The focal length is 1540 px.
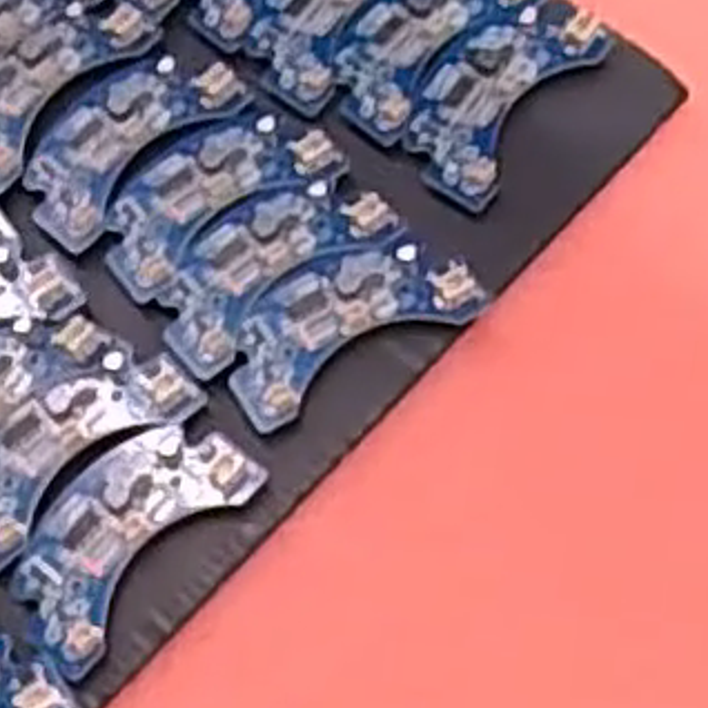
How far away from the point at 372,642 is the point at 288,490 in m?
0.042

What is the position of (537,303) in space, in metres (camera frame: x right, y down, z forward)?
(0.046, -0.013, 0.392)

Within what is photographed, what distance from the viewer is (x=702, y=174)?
1.332 ft

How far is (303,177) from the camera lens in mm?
397

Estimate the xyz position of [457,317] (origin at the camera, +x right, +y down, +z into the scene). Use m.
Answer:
(0.026, -0.009, 0.382)

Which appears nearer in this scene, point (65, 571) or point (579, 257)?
point (65, 571)

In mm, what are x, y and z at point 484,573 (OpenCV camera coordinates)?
(31, 52, 365)

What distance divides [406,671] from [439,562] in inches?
1.07

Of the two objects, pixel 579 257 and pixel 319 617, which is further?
pixel 579 257

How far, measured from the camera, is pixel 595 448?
1.238 ft

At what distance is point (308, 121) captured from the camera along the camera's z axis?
406 millimetres

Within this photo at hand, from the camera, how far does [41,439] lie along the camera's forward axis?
1.213 ft

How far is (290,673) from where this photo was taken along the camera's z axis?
0.355 meters

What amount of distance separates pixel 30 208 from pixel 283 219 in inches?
2.61

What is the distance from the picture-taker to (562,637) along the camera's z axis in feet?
1.188

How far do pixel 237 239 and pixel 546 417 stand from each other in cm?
9.0

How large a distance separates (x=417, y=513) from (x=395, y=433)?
21mm

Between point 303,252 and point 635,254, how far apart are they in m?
0.085

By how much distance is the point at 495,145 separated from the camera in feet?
1.313

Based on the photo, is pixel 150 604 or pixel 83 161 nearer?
pixel 150 604

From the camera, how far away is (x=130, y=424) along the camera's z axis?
37.1 cm
